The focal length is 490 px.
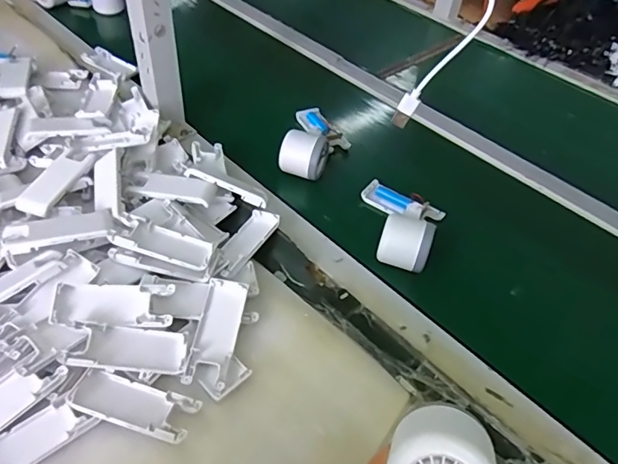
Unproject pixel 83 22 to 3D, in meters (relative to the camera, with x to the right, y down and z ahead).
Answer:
(-0.446, -0.415, 0.970)

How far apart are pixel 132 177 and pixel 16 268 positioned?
171 millimetres

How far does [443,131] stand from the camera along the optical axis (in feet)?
2.559

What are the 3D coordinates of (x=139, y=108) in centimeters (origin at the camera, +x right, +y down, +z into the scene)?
(-23.1, -16.8, 66.9)

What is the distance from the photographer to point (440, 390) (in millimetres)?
469

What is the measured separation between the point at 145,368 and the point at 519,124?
0.768 meters

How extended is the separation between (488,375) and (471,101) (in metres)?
0.590

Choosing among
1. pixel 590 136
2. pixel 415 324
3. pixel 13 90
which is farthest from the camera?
pixel 590 136

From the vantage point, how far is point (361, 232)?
614 millimetres

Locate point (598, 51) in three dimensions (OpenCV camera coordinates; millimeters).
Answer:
(581, -362, 995)

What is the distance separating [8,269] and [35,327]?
88 mm

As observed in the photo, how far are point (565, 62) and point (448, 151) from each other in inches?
13.42

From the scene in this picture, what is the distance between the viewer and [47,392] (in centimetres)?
41.7

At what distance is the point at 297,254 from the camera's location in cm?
56.6

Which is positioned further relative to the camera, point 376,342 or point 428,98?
point 428,98

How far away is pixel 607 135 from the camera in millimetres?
846

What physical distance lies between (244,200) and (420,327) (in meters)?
0.250

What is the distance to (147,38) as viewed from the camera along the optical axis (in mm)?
619

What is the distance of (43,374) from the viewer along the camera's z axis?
41.9 cm

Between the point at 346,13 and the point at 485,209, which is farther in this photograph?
the point at 346,13

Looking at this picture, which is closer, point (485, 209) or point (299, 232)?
point (299, 232)

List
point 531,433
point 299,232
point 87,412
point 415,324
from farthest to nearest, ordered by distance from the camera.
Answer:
point 299,232
point 415,324
point 531,433
point 87,412

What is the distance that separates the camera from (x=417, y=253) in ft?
1.772
